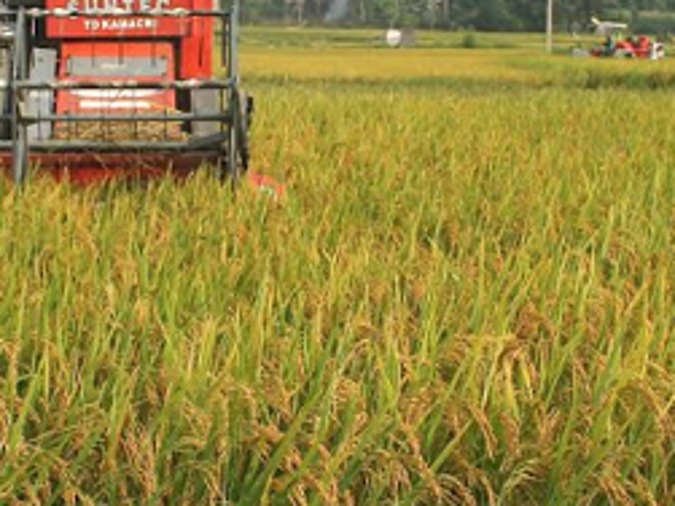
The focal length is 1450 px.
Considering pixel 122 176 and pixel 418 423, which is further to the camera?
pixel 122 176

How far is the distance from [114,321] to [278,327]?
39 centimetres

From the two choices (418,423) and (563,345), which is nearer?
(418,423)

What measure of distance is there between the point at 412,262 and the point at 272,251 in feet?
1.38

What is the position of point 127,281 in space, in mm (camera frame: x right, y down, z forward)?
(-528, 70, 3637)

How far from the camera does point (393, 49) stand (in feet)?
148

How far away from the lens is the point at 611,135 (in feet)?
34.0

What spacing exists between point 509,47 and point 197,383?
165 feet

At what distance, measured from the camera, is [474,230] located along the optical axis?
5275 mm

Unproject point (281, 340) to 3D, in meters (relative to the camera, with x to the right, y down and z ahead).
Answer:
(-0.12, 0.18, 3.04)

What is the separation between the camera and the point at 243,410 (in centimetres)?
263

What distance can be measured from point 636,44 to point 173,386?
42631 mm

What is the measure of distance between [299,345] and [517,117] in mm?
9987

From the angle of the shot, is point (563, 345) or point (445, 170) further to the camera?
point (445, 170)

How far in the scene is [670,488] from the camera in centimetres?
271

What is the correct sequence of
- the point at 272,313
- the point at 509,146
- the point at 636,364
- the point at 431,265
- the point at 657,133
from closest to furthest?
the point at 636,364, the point at 272,313, the point at 431,265, the point at 509,146, the point at 657,133

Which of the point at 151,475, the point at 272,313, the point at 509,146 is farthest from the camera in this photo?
the point at 509,146

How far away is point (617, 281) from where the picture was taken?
13.0 feet

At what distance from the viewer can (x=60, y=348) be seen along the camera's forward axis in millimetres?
2793

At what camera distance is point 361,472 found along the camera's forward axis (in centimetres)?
258

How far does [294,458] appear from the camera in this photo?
94.1 inches

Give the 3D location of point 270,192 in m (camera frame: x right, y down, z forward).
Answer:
(-0.27, -0.24, 5.70)

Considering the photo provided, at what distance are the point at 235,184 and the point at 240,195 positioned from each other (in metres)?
0.37
